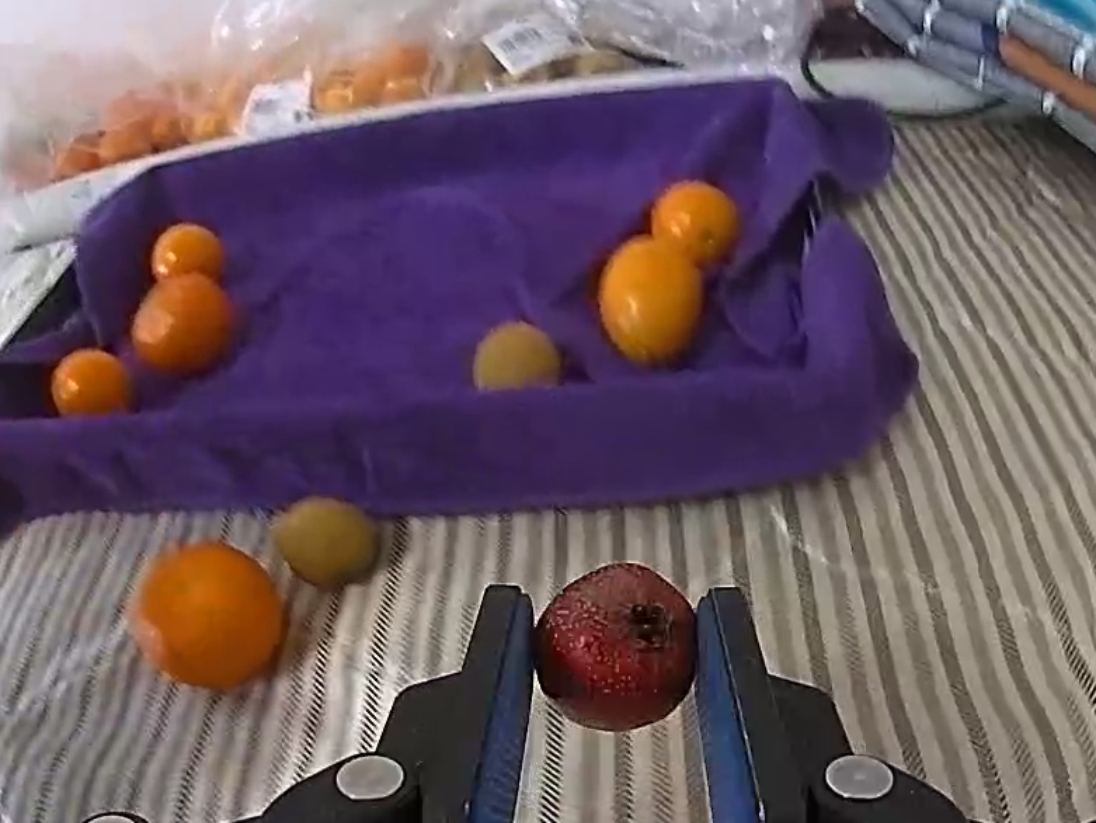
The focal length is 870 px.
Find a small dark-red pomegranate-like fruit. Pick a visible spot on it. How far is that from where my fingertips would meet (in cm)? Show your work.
Where the fingertips would meet: pixel (619, 628), depth ≈ 12.9 cm
Small dark-red pomegranate-like fruit: pixel (615, 663), depth ≈ 10.7 cm
Ahead = object depth − fingertip depth = 10.7 − 12.9 = -2.2 cm
Right of the fingertips ≈ -0.1 cm
Down from the fingertips ≈ -0.2 cm
Total distance = √(ahead² + right² + down²) = √((-2.2)² + (-0.1)² + (-0.2)²) = 2.2 cm
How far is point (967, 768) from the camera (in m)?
0.166
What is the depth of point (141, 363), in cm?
32.2
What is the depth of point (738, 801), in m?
0.080
